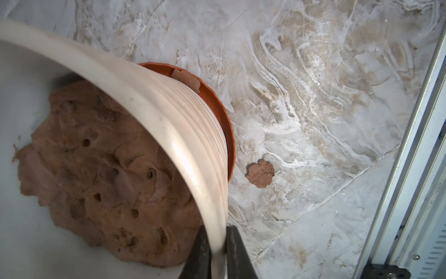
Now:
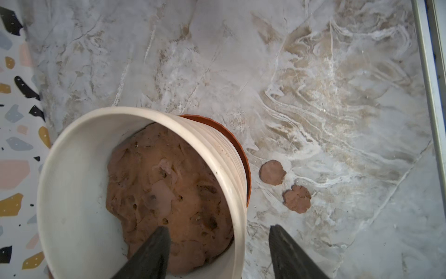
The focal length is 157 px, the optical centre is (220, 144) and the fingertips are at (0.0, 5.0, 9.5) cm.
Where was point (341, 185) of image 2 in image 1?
[306, 169]
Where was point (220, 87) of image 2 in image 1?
[202, 9]
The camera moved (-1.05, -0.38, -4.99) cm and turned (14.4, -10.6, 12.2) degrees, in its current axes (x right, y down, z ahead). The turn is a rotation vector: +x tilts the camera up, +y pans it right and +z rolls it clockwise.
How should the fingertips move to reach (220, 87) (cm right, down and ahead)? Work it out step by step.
Match in image 1: (202, 9)
Lens distortion: small, but non-square pixels can throw off triangulation
Depth ≈ 27.9 cm
Right of the camera ≈ 0.0 cm
Down from the camera ≈ -9.6 cm
Offset = (right, down, depth) - fingertips = (0.0, -9.6, 27.9) - (0.0, 5.0, 9.5) = (0.0, -14.6, 18.4) cm
Between the fingers? no
